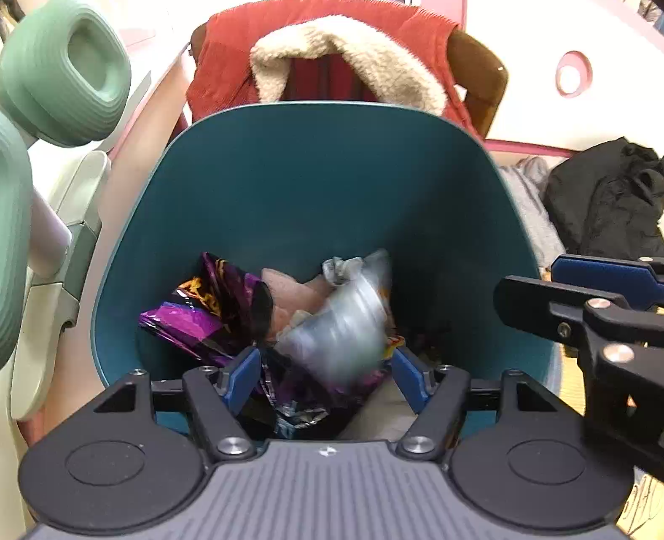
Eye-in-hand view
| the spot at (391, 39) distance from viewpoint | 28.0 centimeters |
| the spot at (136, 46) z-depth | 34.1 centimeters |
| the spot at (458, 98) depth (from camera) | 29.8 centimeters |
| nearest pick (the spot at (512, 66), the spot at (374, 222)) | The spot at (374, 222) |
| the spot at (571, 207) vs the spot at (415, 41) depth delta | 18.0 centimeters |
